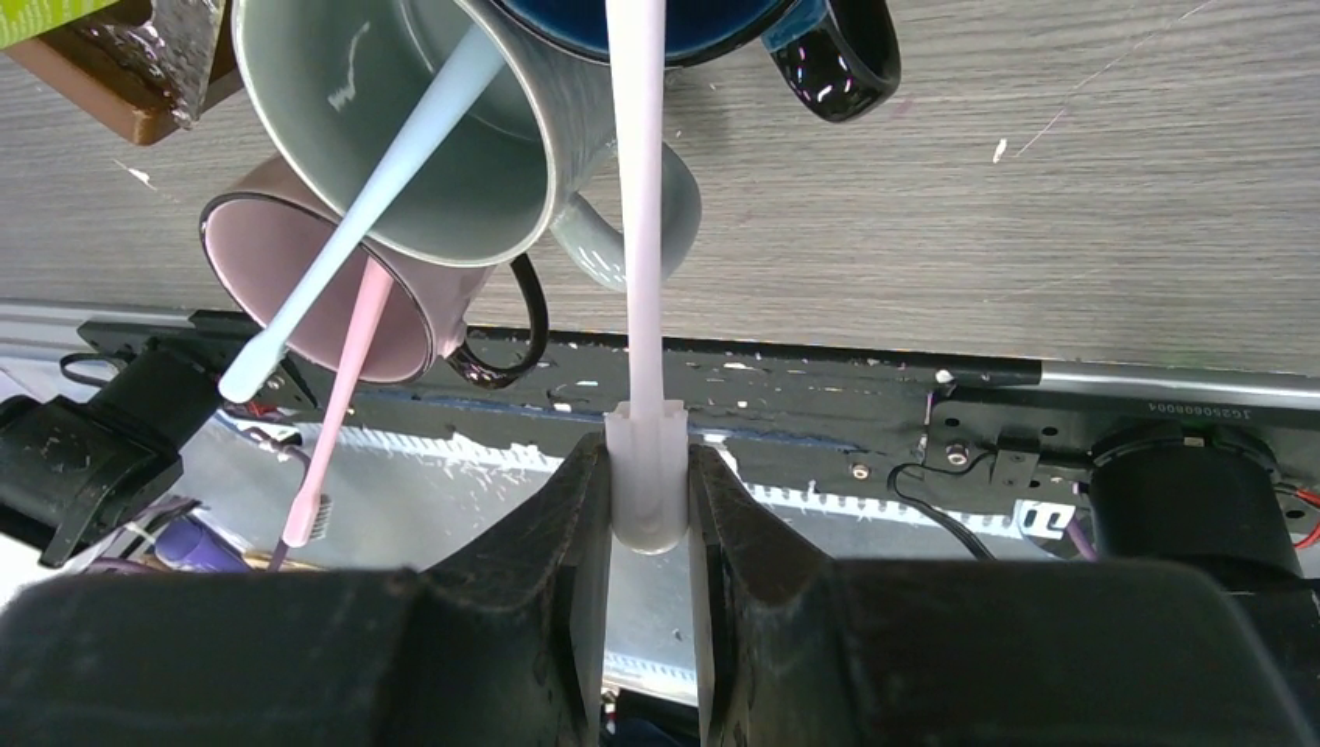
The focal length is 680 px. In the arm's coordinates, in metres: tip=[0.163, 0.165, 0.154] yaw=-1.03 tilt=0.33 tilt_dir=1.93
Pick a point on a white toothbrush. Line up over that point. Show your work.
White toothbrush: at (473, 66)
Going straight down, the gripper lands at: (783, 143)
Offset right in the image ~ -0.082 m
Offset up in the image ~ 0.040 m
Image right, in the arm's axes = (cos(yaw), sin(yaw)) = (cos(-1.03), sin(-1.03)) = (0.515, -0.857)
Image up, in the arm's axes = (-sin(yaw), cos(yaw)) = (0.857, 0.515)
Move = offset right * image right + offset up * image up = -0.082 * (0.515, -0.857) + 0.040 * (0.857, 0.515) = (-0.008, 0.091) m
Target = tip + move = (0.163, 0.165) + (-0.008, 0.091) = (0.155, 0.256) m
Distance to move = sqrt((-0.008)**2 + 0.091**2) = 0.091 m
Lined up before the move (within 0.02 m)? 0.091 >= 0.02, so no
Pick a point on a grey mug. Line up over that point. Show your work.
Grey mug: at (341, 58)
Going straight down, the gripper lands at: (783, 143)
Offset right in the image ~ -0.126 m
Offset up in the image ~ 0.038 m
Image right, in the arm's axes = (cos(yaw), sin(yaw)) = (cos(-1.03), sin(-1.03)) = (0.515, -0.857)
Image up, in the arm's axes = (-sin(yaw), cos(yaw)) = (0.857, 0.515)
Move = offset right * image right + offset up * image up = -0.126 * (0.515, -0.857) + 0.038 * (0.857, 0.515) = (-0.032, 0.128) m
Target = tip + move = (0.163, 0.165) + (-0.032, 0.128) = (0.131, 0.293) m
Distance to move = sqrt((-0.032)**2 + 0.128**2) = 0.132 m
Lined up before the move (within 0.02 m)? 0.132 >= 0.02, so no
